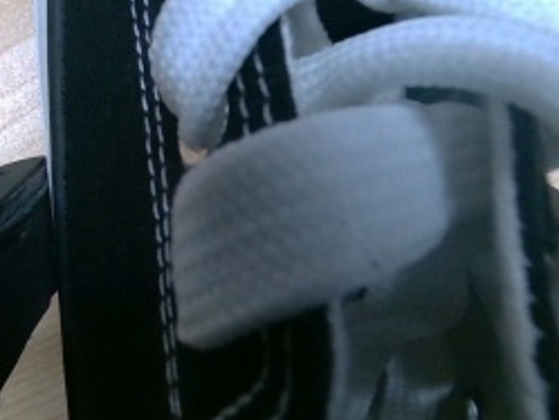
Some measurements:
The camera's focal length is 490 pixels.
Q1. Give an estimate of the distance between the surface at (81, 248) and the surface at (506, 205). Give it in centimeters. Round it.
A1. About 6 cm apart.

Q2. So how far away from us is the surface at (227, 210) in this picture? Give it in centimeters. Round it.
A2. That's 5 cm.

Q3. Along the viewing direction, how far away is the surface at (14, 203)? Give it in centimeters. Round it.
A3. I'd estimate 8 cm.

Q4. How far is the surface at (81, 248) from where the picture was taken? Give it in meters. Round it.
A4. Estimated at 0.08 m.

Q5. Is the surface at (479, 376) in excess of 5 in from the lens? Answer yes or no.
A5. no

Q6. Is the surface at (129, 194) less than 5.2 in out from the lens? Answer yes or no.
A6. yes

